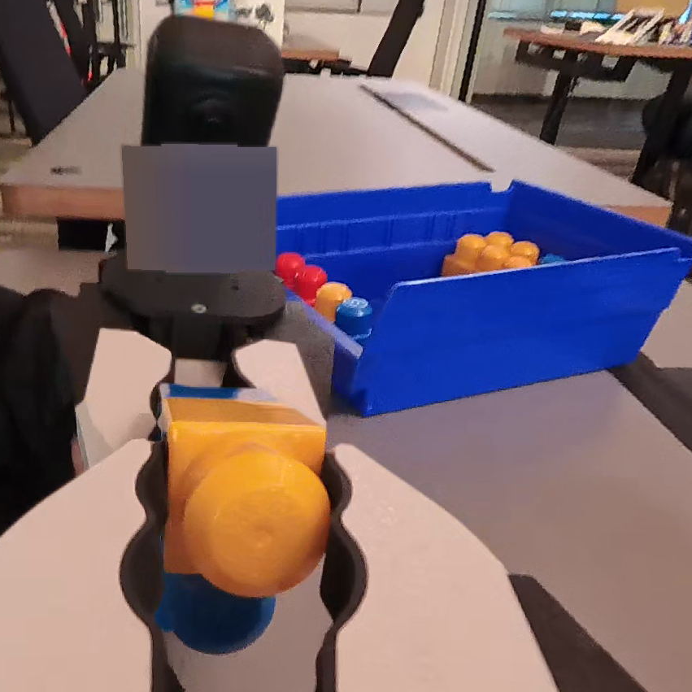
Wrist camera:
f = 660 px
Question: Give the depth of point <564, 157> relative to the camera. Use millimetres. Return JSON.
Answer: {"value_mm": 1103}

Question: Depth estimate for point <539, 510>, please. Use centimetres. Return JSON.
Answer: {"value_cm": 40.3}

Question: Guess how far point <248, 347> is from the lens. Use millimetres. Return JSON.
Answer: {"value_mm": 242}

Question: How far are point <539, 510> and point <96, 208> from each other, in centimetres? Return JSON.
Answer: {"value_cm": 56.0}

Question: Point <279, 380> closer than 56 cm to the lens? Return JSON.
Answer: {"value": true}

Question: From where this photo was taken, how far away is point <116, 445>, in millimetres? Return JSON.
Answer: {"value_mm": 184}

